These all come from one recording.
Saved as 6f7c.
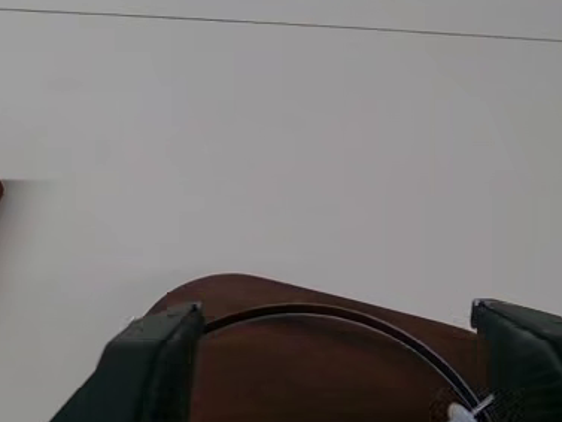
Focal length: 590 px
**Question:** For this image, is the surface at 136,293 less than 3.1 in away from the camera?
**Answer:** No

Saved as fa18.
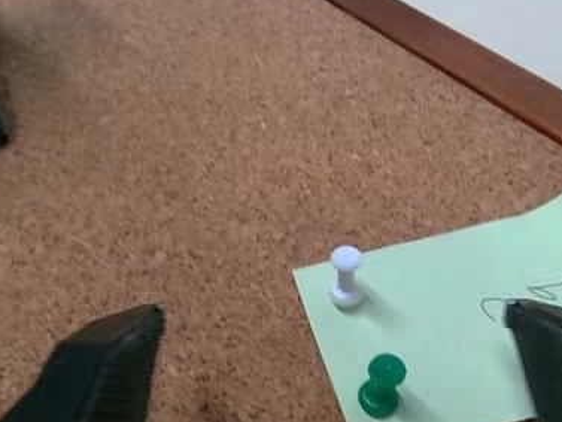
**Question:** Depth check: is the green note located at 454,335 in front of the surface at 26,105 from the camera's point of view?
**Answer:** Yes

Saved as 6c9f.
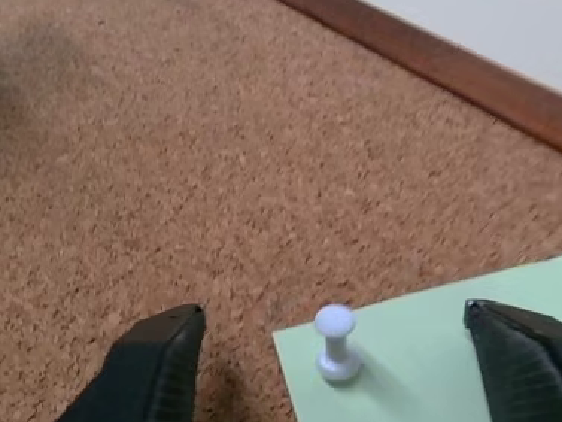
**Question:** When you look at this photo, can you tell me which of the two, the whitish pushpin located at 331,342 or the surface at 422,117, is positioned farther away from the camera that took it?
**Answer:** The surface at 422,117

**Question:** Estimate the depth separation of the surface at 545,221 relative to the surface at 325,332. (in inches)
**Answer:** 1.3 in

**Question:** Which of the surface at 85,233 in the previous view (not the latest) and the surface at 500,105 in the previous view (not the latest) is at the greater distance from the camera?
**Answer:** The surface at 500,105 in the previous view (not the latest)

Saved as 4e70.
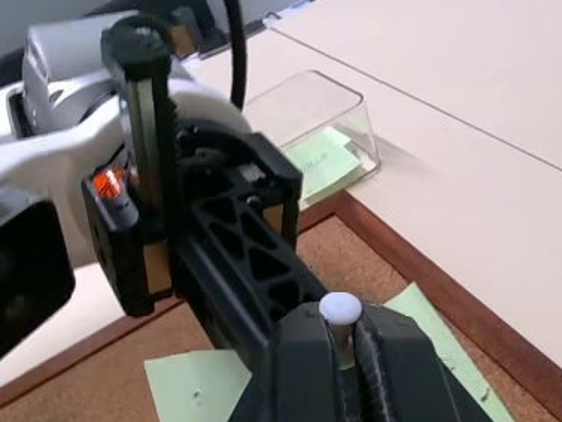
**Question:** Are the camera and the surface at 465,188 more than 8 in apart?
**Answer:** Yes

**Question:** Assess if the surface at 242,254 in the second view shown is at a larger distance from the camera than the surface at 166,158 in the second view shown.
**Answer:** No

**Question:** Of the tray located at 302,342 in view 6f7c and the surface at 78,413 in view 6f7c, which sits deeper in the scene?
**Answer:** The tray located at 302,342 in view 6f7c

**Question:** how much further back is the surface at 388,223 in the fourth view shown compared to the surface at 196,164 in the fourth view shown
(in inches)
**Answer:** 8.5 in

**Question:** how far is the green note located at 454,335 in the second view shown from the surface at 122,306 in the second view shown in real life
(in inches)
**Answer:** 3.0 in

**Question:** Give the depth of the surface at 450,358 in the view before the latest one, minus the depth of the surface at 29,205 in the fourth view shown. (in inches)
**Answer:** -1.6 in

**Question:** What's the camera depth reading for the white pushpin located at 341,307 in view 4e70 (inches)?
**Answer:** 3.7 in

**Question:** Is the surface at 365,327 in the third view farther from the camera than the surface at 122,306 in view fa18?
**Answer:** No

